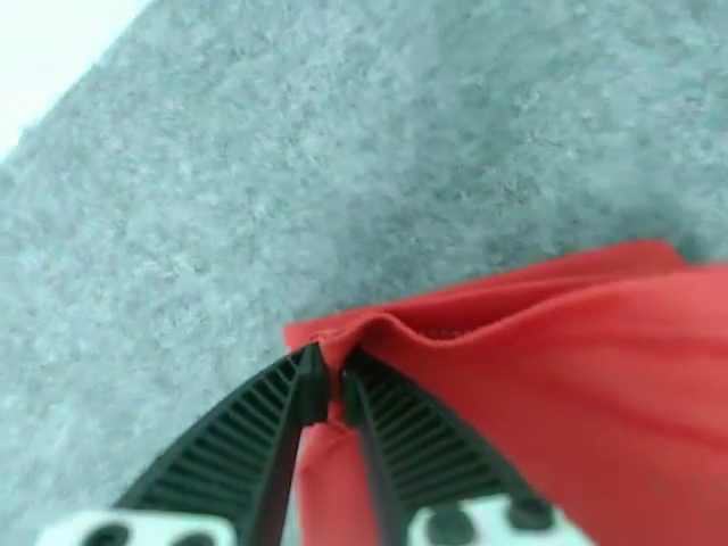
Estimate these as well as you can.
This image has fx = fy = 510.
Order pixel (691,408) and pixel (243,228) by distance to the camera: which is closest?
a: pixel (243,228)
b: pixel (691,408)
b: pixel (691,408)

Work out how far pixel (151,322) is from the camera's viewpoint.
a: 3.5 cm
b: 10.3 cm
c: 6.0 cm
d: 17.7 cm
d: 17.7 cm

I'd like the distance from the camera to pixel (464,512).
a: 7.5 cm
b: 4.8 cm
a: 7.5 cm

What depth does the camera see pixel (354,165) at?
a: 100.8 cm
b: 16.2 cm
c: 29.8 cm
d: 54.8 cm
b: 16.2 cm

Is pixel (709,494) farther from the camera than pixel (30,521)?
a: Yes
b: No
b: No

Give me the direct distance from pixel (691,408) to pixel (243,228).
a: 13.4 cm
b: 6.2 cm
a: 13.4 cm

